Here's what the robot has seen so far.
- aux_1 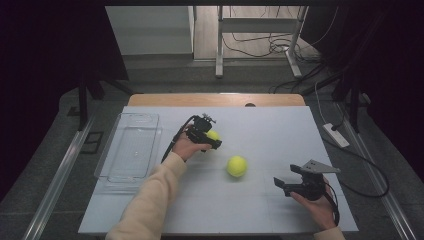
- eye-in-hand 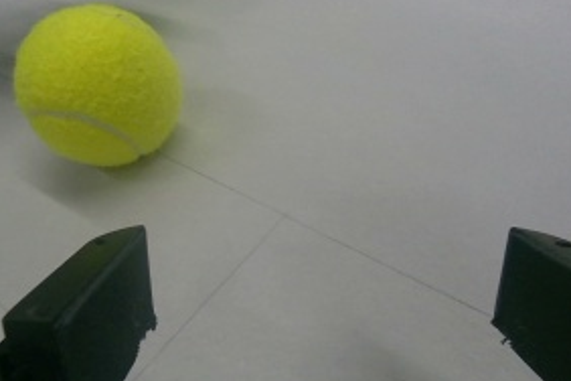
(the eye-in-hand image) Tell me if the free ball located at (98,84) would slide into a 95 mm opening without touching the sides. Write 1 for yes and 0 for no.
1

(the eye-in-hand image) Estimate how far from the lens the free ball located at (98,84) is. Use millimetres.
163 mm.

